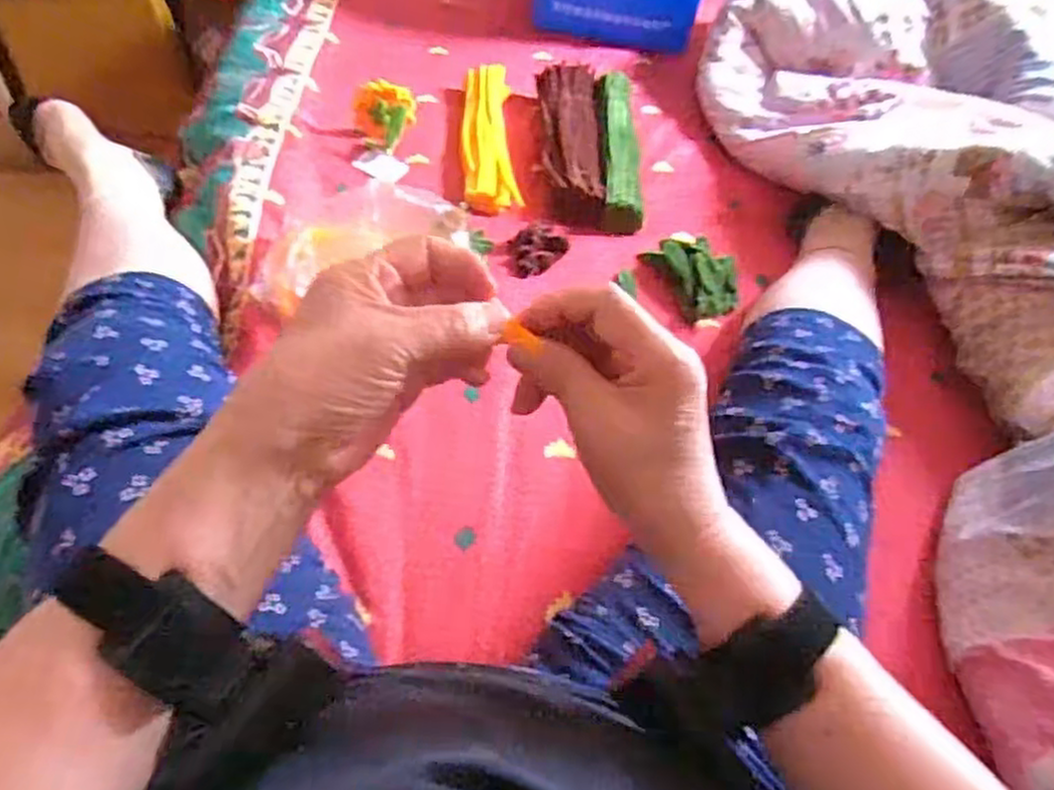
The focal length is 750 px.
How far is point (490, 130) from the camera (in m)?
0.926
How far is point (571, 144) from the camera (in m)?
0.924
